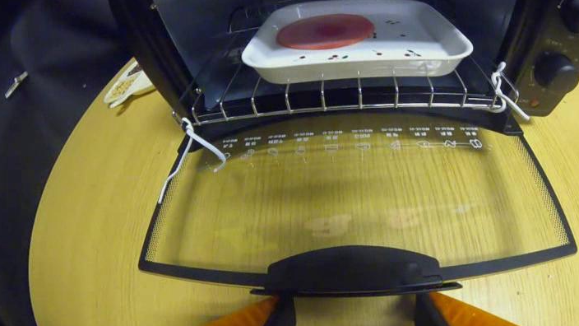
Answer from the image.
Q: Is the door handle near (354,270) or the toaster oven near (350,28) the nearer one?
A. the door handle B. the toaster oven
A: A. the door handle
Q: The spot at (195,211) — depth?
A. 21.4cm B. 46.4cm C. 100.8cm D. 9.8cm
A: A. 21.4cm
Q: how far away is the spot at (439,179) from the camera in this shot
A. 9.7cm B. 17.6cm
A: B. 17.6cm
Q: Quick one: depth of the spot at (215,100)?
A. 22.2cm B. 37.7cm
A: A. 22.2cm
